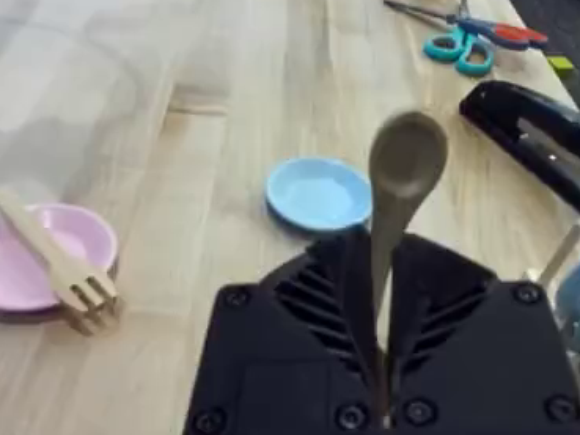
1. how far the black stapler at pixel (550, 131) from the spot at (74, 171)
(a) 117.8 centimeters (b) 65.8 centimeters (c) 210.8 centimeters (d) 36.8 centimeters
(d) 36.8 centimeters
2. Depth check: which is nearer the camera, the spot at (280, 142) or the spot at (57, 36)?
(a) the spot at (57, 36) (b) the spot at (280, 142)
(b) the spot at (280, 142)
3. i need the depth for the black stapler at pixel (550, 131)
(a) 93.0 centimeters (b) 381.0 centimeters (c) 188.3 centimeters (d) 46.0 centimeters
(d) 46.0 centimeters
